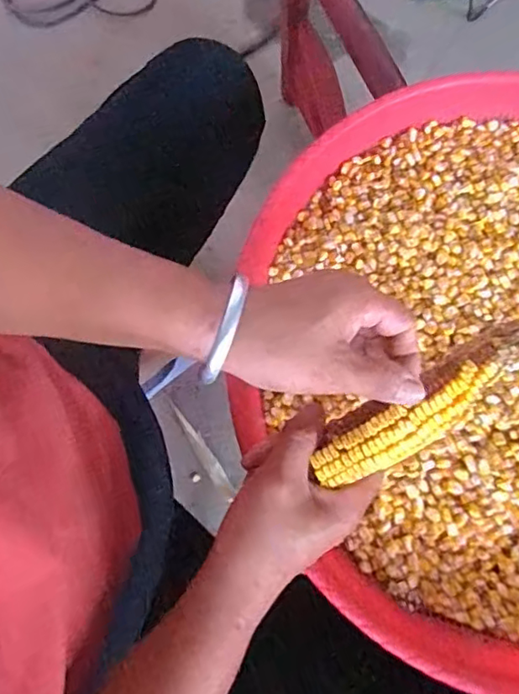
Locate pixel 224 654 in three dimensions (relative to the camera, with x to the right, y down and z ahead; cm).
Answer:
(-1.6, 15.6, 33.5)

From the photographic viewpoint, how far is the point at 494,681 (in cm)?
40.6

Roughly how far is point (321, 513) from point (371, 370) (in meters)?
0.098

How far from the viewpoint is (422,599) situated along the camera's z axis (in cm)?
45.0

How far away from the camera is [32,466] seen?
304 millimetres

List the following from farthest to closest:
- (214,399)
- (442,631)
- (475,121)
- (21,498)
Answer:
(214,399)
(475,121)
(442,631)
(21,498)

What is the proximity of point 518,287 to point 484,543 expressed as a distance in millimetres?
200

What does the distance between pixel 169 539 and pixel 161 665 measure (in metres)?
0.140

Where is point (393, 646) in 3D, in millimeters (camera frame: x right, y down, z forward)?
(91, 188, 405)

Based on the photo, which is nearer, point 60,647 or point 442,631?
point 60,647

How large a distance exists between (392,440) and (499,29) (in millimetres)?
909

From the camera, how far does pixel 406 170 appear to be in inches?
18.68

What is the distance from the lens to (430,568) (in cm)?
44.9

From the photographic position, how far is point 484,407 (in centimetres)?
43.2

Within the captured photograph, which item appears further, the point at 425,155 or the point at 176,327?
the point at 425,155

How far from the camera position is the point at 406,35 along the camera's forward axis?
2.957 feet

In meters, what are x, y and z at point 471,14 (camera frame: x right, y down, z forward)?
(0.382, -0.596, 0.861)

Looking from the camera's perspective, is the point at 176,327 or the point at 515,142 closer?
the point at 176,327

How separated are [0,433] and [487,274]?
1.214 feet

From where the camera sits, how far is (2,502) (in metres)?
0.264

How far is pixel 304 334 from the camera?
0.952 feet

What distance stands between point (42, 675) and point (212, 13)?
967 mm

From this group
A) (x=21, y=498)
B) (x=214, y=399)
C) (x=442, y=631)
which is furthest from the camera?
(x=214, y=399)
